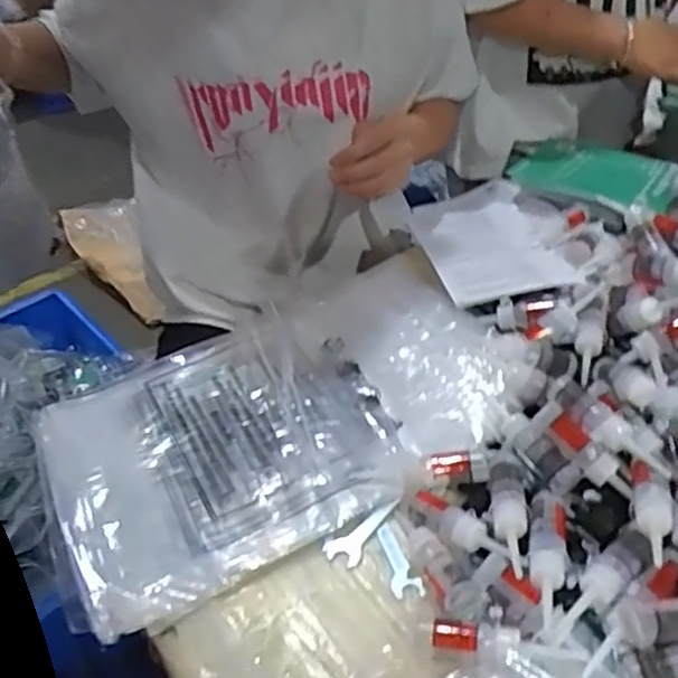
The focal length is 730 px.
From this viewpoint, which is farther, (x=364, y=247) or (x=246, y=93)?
(x=364, y=247)

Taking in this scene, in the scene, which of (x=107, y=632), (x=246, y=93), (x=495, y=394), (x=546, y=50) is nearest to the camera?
(x=107, y=632)

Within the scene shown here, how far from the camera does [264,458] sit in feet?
2.070

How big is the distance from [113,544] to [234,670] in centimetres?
15.4

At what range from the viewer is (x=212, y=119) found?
84.7cm

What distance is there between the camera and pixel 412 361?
0.684 metres

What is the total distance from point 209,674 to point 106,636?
3.48 inches

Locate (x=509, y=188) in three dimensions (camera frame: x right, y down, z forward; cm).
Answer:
(22.4, -19.8, 95.3)

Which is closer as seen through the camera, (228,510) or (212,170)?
(228,510)

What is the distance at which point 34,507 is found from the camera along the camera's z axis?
0.998 meters

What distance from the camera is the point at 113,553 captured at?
595 mm

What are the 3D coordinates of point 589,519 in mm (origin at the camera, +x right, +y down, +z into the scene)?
(193, 139, 559)

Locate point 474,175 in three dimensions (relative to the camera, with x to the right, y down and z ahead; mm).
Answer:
(201, -242, 1073)

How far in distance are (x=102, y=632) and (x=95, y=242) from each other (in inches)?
63.73

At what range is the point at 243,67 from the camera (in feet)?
2.704

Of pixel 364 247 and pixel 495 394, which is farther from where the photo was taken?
pixel 364 247

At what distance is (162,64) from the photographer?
2.736 ft

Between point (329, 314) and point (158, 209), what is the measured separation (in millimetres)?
328

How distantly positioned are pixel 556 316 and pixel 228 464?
33.2 centimetres

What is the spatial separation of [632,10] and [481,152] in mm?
262

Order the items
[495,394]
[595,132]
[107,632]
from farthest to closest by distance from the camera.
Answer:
[595,132]
[495,394]
[107,632]

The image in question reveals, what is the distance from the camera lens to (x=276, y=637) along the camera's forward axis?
533 mm

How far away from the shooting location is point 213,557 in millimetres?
571
